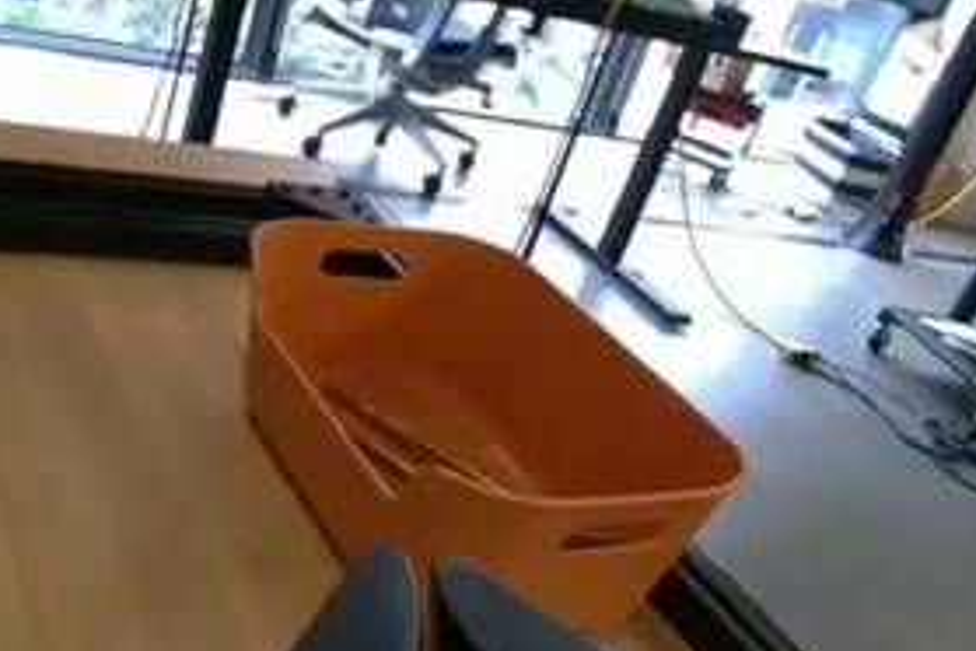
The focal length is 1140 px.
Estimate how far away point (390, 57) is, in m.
3.539
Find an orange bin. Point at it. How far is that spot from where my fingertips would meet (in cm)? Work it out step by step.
Where the fingertips would meet: pixel (449, 597), depth ≈ 10.9 cm
Orange bin: pixel (477, 435), depth ≈ 54.4 cm
Forward = object depth - fingertip depth = 54.4 - 10.9 = 43.5 cm
Right of the fingertips ≈ 5.6 cm
Down from the fingertips ≈ -0.3 cm
Total distance = √(forward² + right² + down²) = √(43.5² + 5.6² + (-0.3)²) = 43.9 cm
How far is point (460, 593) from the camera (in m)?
0.094
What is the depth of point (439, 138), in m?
3.714
